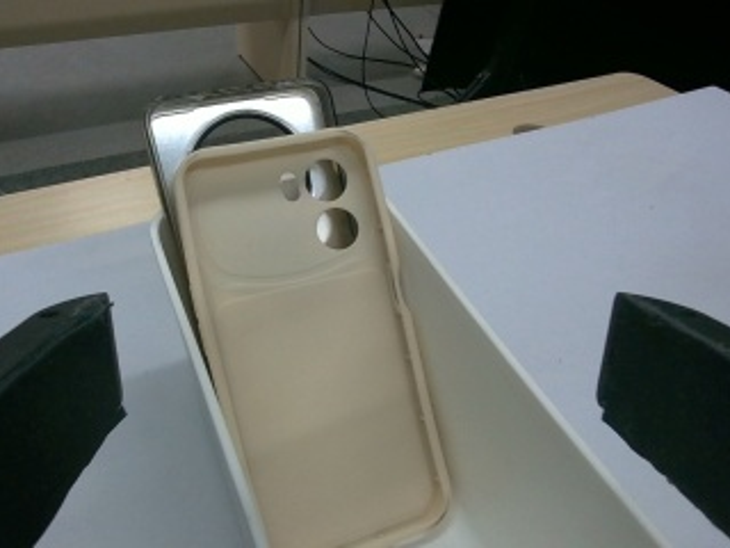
| the spot at x=468, y=119 camera distance (centimetres) | 52 |
| the spot at x=509, y=407 camera distance (centimetres) | 17 |
| the spot at x=217, y=115 camera distance (centimetres) | 19 |
| the spot at x=534, y=373 camera distance (centimetres) | 28 |
| the spot at x=589, y=355 camera distance (centimetres) | 30 |
